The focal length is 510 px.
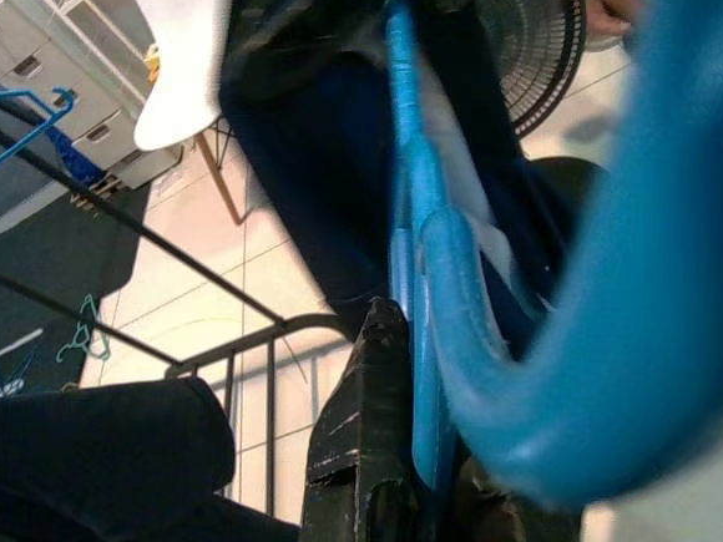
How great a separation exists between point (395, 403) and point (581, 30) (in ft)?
2.29

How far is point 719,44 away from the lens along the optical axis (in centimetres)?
5.0

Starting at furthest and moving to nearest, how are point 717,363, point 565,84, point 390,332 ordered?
1. point 565,84
2. point 390,332
3. point 717,363

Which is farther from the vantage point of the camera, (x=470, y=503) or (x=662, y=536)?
(x=662, y=536)

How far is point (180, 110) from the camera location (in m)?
1.09

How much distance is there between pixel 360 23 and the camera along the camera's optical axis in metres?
0.12

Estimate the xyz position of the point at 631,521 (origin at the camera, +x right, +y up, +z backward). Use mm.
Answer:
(353, -328, -669)

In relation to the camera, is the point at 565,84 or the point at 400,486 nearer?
the point at 400,486

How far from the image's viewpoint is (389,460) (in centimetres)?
6.1

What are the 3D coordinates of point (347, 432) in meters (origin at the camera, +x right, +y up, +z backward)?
(-0.002, -0.021, -0.066)

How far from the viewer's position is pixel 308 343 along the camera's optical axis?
1019mm

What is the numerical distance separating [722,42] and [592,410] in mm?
39

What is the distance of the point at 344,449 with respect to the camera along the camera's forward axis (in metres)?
0.07

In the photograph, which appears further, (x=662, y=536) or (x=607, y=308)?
(x=662, y=536)

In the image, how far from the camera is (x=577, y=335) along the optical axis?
52 millimetres

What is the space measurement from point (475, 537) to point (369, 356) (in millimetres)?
27

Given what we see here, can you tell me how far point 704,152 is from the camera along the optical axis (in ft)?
0.16

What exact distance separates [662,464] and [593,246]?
0.080ft

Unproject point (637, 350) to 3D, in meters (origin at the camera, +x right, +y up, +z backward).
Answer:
(0.027, -0.008, -0.050)

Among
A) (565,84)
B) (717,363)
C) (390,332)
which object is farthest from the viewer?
(565,84)

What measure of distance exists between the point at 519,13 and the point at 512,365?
67.3 centimetres

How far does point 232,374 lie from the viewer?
3.466 ft
